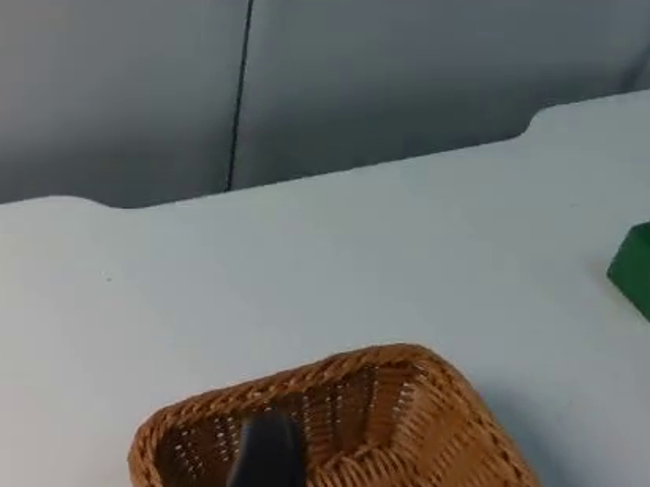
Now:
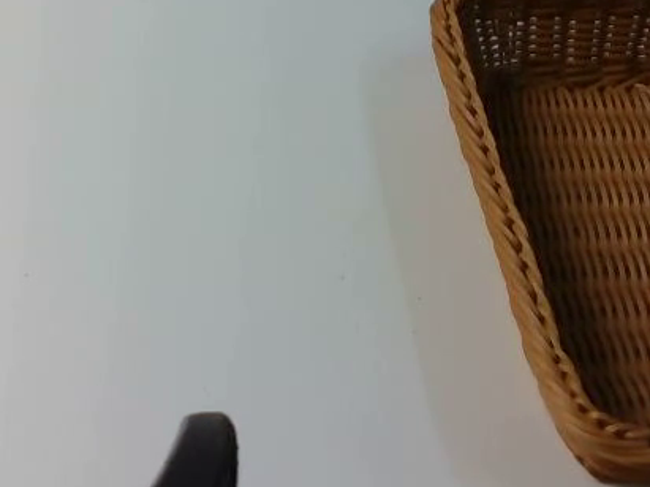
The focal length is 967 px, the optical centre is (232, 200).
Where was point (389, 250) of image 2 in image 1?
out of view
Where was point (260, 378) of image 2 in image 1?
out of view
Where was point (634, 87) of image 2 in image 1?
[341, 462]
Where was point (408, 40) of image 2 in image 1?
[109, 446]
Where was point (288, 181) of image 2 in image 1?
out of view
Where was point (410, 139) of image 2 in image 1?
out of view
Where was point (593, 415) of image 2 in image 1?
out of view
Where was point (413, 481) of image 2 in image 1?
out of view
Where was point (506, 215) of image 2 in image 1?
out of view
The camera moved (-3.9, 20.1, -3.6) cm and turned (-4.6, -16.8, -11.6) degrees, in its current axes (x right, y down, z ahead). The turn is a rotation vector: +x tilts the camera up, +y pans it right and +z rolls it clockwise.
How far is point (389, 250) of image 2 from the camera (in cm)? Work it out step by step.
Same point in image 1: out of view, so can't triangulate
Depth ≈ 50.4 cm
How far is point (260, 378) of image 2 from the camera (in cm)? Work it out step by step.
Same point in image 1: out of view, so can't triangulate
Depth ≈ 45.1 cm
